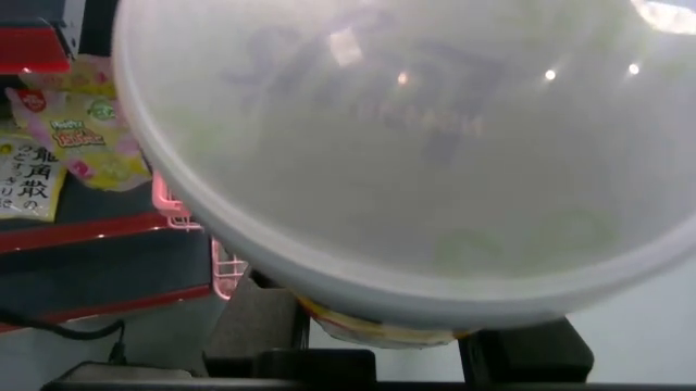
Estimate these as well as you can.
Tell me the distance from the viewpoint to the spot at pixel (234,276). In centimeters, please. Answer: 102.9 cm or so.
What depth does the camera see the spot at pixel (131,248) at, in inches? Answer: That's 41.0 in.
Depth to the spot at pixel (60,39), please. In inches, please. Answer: About 13.4 in from the camera.
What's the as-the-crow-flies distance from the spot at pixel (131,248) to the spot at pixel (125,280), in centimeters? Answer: About 9.4 cm apart.
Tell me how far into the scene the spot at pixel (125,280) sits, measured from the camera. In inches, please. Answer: About 39.7 in.
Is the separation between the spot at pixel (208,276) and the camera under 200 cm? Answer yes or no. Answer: Yes.
